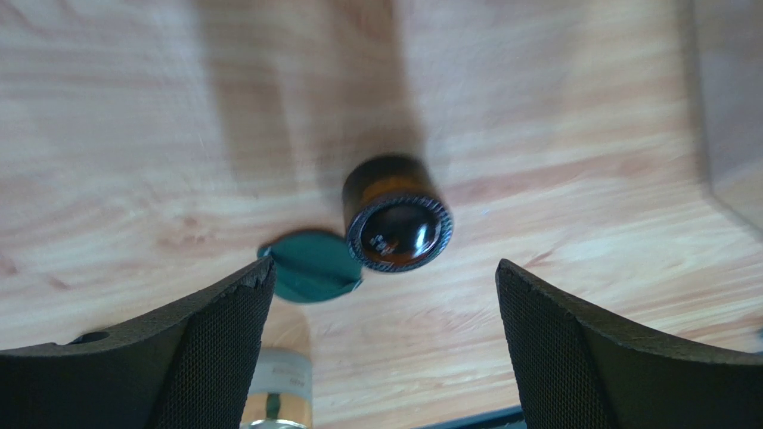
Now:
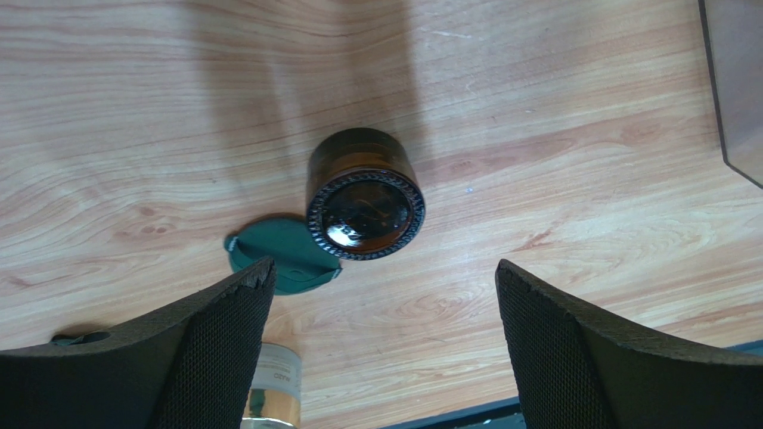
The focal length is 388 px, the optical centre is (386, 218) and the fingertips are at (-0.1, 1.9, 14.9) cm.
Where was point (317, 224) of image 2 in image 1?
[356, 239]
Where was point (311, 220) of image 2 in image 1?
[352, 235]
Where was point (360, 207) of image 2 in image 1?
[396, 225]
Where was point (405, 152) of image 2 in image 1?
[431, 177]
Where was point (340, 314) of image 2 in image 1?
[354, 323]
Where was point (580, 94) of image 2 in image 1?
[583, 132]
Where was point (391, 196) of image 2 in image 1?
[424, 216]
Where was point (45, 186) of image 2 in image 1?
[100, 195]
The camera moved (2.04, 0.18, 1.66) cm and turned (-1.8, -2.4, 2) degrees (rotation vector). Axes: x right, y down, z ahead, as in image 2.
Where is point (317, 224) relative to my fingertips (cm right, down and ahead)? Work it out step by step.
Match in image 1: (356, 239)
Lens distortion: small
With the camera's turn undone = (356, 239) rotated by (1.8, 2.4, -2) degrees = (373, 228)
Disparity in x = 373 − 317 = 56 px
Pixels from centre = 373 − 386 = -13 px
Depth = (focal length × move right − pixels from centre × move ahead) / disparity = (388 × 2.04 − (-13) × 1.66) / 56 = (791.52 − (-21.58)) / 56 = 813.1 / 56 = 14.5 cm
Right of the camera = (x − centre x) × depth / focal length = (317 − 386) × 14.5 / 388 = -2.6 cm
Down from the camera = (y − centre y) × depth / focal length = (224 − 218) × 14.5 / 388 = 0.2 cm
Offset = (right, down, depth) − fingertips = (-2.6, 0.2, 14.5) − (-0.1, 1.9, 14.9) = (-2.5, -1.7, -0.4) cm
Between the fingers? maybe
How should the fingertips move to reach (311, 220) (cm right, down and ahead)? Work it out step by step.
Match in image 1: (352, 235)
Lens distortion: small
With the camera's turn undone = (352, 235) rotated by (1.8, 2.4, -2) degrees = (369, 224)
Disparity in x = 369 − 311 = 58 px
Pixels from centre = 369 − 386 = -17 px
Depth = (focal length × move right − pixels from centre × move ahead) / disparity = (388 × 2.04 − (-17) × 1.66) / 58 = (791.52 − (-28.22)) / 58 = 819.74 / 58 = 14.1 cm
Right of the camera = (x − centre x) × depth / focal length = (311 − 386) × 14.1 / 388 = -2.7 cm
Down from the camera = (y − centre y) × depth / focal length = (220 − 218) × 14.1 / 388 = 0.1 cm
Offset = (right, down, depth) − fingertips = (-2.7, 0.1, 14.1) − (-0.1, 1.9, 14.9) = (-2.6, -1.8, -0.8) cm
Between the fingers? maybe
